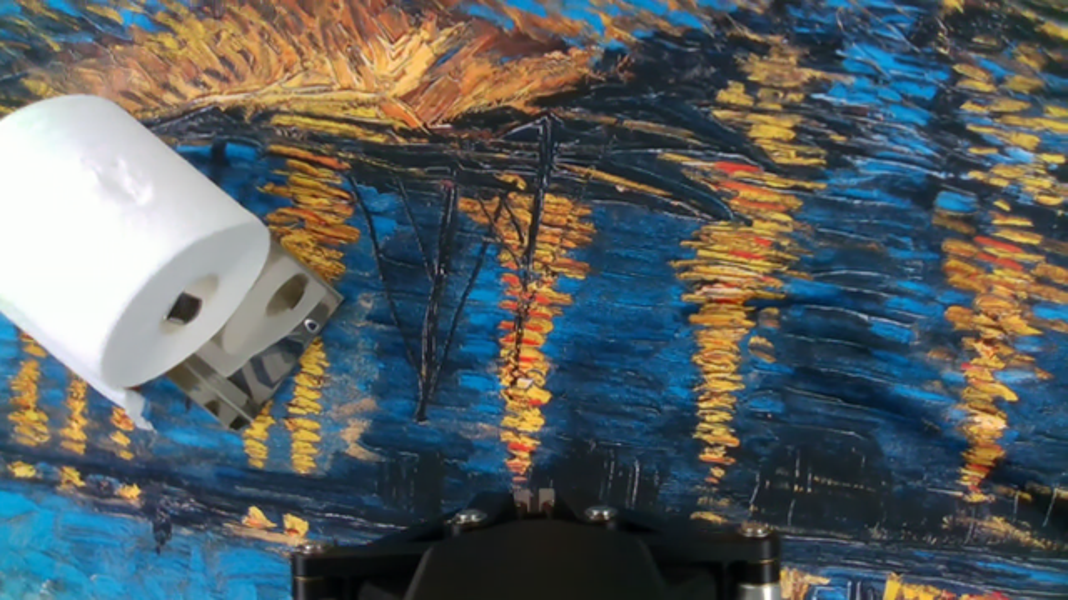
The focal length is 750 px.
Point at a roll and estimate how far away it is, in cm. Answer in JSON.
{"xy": [136, 249], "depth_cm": 34.8}
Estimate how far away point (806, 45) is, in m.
0.42
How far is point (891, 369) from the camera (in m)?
0.42
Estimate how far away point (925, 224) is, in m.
0.41
